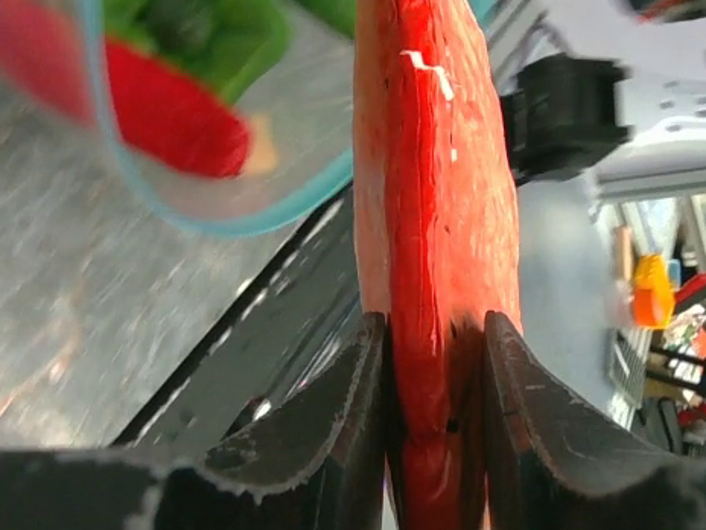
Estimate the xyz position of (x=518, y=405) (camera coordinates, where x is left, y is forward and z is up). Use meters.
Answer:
(-0.023, 0.088, -0.019)

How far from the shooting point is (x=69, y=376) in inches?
12.10

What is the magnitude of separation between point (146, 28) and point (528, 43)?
567mm

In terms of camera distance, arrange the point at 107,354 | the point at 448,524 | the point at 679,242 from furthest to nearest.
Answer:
the point at 679,242 > the point at 107,354 > the point at 448,524

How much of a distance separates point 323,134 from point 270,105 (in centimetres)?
4.7

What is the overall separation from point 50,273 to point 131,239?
41mm

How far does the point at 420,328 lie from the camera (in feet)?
0.404

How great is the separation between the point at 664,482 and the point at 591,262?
835 millimetres

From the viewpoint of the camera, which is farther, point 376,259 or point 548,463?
point 376,259

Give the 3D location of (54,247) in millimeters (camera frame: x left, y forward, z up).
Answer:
(128, 305, 8)

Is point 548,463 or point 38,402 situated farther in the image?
point 38,402

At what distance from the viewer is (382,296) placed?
0.134 m

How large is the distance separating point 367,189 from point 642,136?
0.375 metres

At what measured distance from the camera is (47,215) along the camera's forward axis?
303 mm

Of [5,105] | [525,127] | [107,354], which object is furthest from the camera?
[525,127]

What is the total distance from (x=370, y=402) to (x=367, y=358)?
13mm

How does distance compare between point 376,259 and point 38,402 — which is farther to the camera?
point 38,402

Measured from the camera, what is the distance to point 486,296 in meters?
0.140

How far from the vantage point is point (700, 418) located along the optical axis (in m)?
3.997

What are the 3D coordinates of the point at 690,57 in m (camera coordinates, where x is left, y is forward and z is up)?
(-0.394, 0.713, 0.243)

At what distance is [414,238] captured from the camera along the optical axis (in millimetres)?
126

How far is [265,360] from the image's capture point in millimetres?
393

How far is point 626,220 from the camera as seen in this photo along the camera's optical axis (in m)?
0.943
